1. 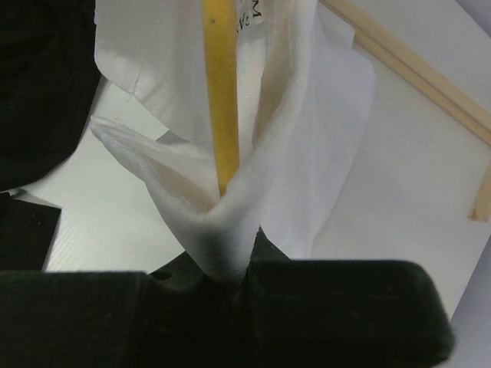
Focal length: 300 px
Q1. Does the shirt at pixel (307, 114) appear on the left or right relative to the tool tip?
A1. right

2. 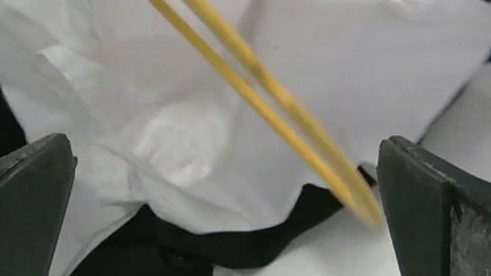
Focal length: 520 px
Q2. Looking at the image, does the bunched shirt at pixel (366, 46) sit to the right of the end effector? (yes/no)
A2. yes

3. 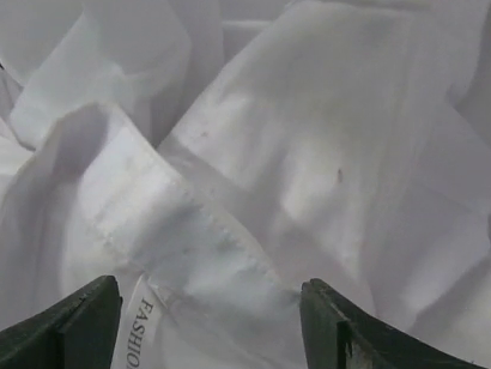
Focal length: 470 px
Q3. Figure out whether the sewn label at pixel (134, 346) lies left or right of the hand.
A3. left

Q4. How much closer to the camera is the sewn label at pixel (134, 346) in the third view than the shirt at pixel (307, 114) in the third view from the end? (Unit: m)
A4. 0.259 m

